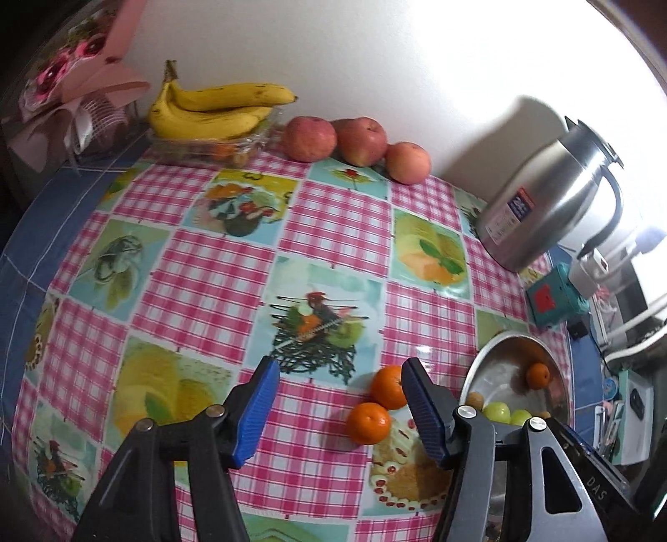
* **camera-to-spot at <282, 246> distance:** 26.8cm.
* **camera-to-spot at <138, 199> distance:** 24.8cm.
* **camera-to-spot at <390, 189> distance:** 35.8cm.
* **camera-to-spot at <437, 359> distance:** 25.3cm.
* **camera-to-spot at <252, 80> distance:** 28.6cm.
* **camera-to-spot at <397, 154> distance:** 33.7cm.
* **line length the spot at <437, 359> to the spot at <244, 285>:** 21.3cm.
